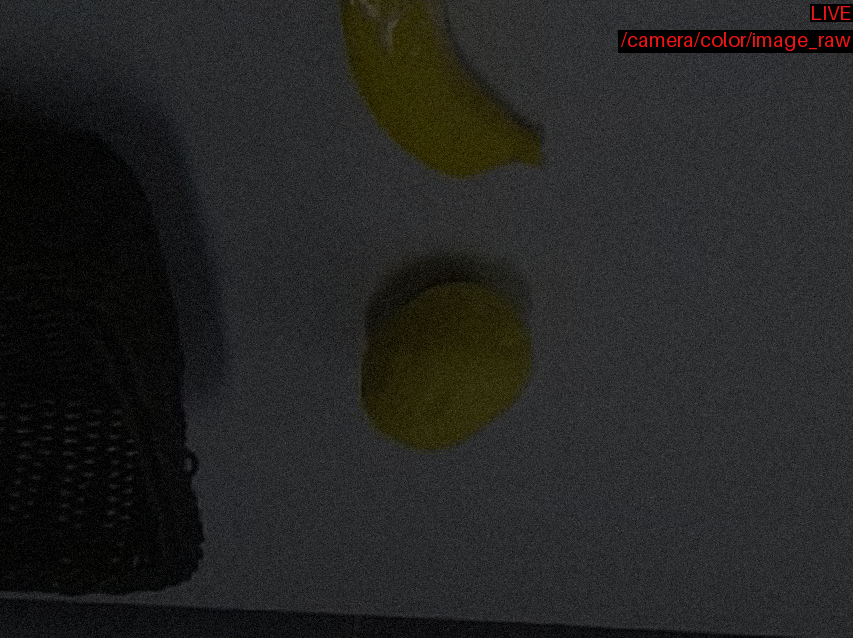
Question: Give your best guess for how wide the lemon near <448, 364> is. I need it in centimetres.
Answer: Maybe 7.4 centimetres.

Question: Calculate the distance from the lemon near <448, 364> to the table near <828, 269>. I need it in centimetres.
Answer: Around 16.1 centimetres.

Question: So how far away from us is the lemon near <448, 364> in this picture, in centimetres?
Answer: Somewhere near 43.9 centimetres.

